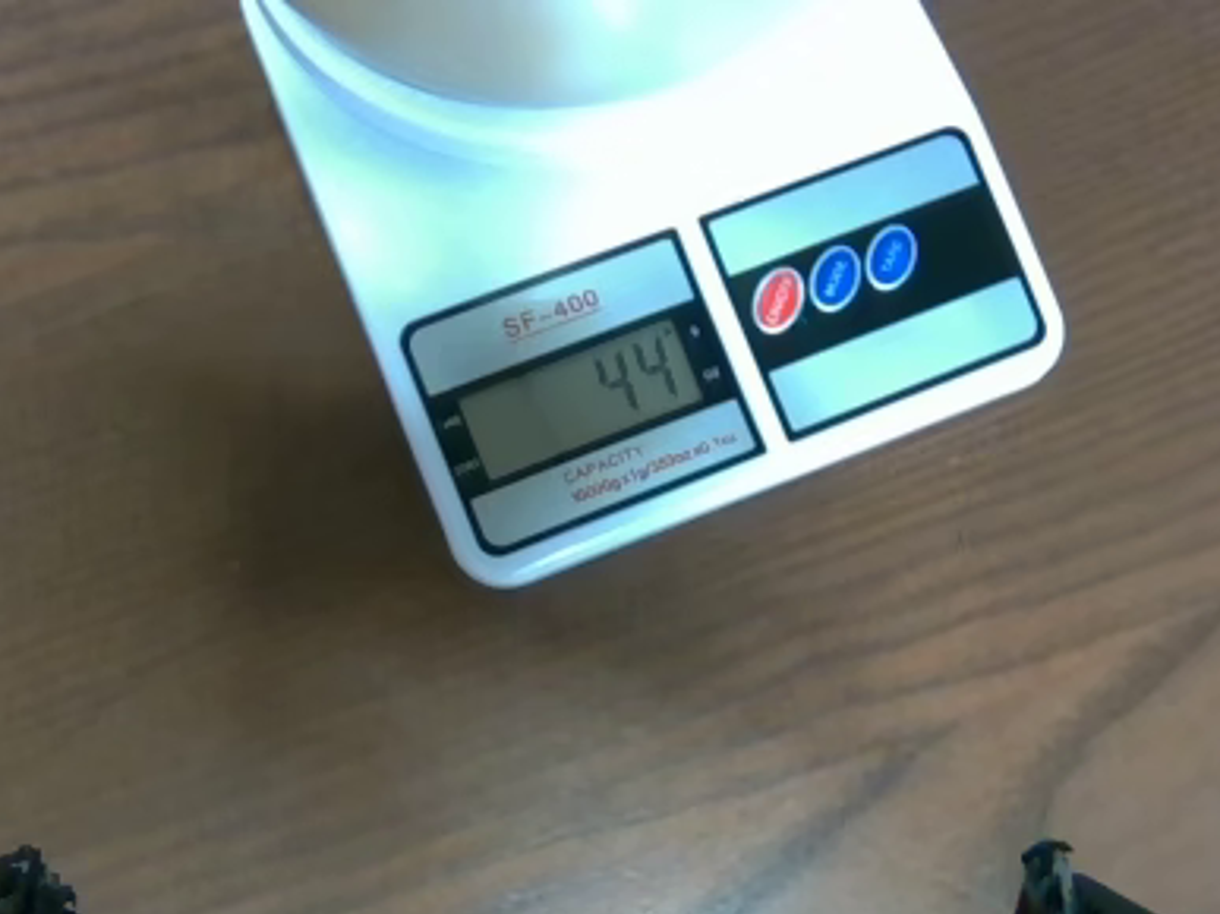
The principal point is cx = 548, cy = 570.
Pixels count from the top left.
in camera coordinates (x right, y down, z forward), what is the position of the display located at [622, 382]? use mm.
(17, -41, 228)
